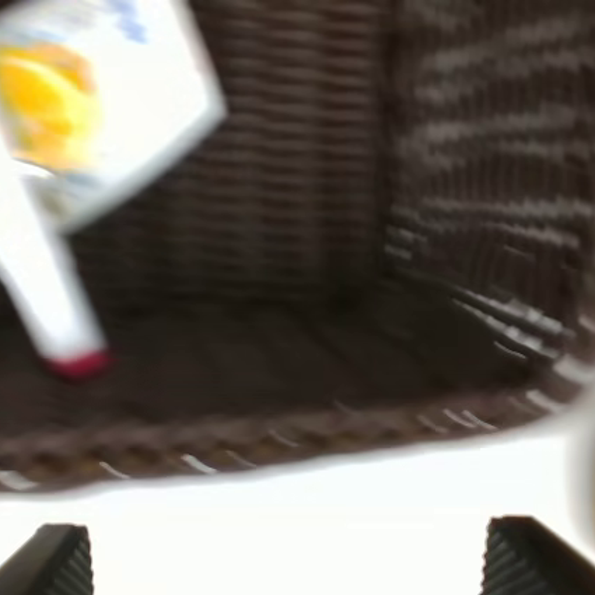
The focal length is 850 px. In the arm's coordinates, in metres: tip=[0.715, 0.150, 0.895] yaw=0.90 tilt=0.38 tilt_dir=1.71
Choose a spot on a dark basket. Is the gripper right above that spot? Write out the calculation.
Dark basket: pixel (375, 266)
Where the gripper would land: (209, 451)
Gap right in the image ~ 0.074 m
Gap up in the image ~ 0.033 m
Image right, in the arm's axes = (cos(yaw), sin(yaw)) = (cos(0.90), sin(0.90)) = (0.622, 0.783)
Image up, in the arm's axes = (-sin(yaw), cos(yaw)) = (-0.783, 0.622)
Move = gap right * image right + gap up * image up = 0.074 * (0.622, 0.783) + 0.033 * (-0.783, 0.622) = (0.020, 0.078) m
Goal = tip + move = (0.715, 0.150) + (0.020, 0.078) = (0.735, 0.228) m
Length of the move = sqrt(0.020**2 + 0.078**2) = 0.081 m
Lined up (within 0.02 m)? 0.081 >= 0.02, so no
